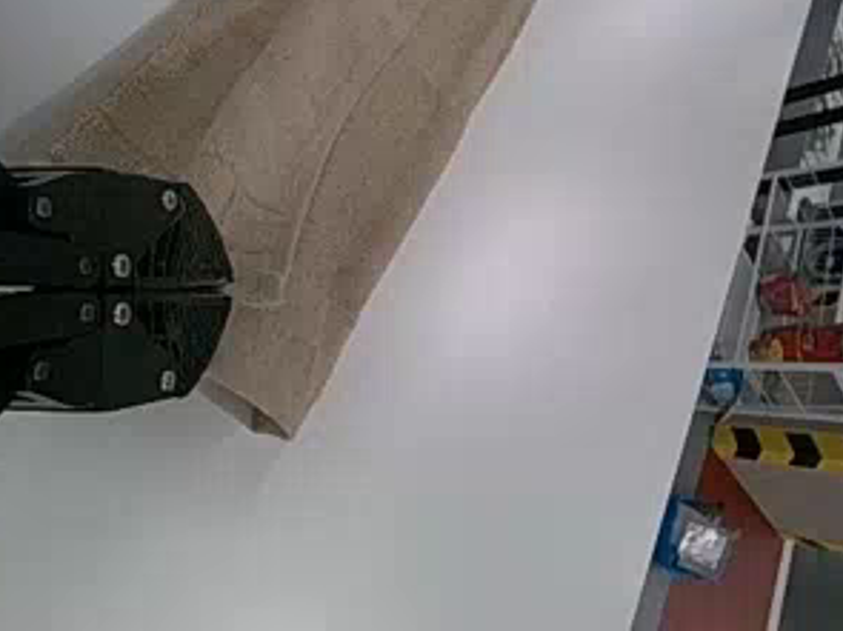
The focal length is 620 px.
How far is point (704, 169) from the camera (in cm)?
61.4
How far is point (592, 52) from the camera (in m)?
0.497
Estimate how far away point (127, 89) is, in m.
0.251
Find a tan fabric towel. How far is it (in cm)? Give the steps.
Location: (292, 92)
Edges: (137, 37), (425, 196)
Apparent size = sqrt((425 - 137)**2 + (196 - 37)**2) = 329 px
Real size ~ 15.6 cm
Depth = focal length * real size / apparent size = 620 * 15.6 / 329 = 29.4 cm
